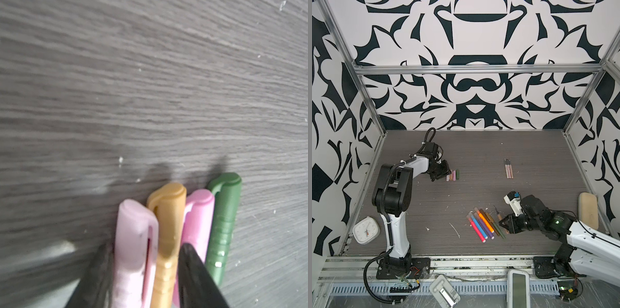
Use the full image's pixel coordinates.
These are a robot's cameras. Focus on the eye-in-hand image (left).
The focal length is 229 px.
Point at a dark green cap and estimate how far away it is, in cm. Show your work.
Pixel: (225, 215)
Edge pixels: (222, 280), (224, 172)
Size in the image = sqrt((224 - 222)**2 + (280 - 172)**2) = 108 px
Real size ~ 5.5 cm
Distance from the camera = focal length * real size / size in the image = 229 * 5.5 / 108 = 11.7 cm
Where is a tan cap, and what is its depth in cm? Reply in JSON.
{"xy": [166, 209], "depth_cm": 9.5}
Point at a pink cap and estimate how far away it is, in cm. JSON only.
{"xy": [198, 226], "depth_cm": 10.7}
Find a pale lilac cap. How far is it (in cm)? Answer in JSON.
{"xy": [133, 233], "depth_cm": 8.8}
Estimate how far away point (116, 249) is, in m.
0.09
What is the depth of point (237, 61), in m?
0.11
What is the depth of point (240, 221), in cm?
14.4
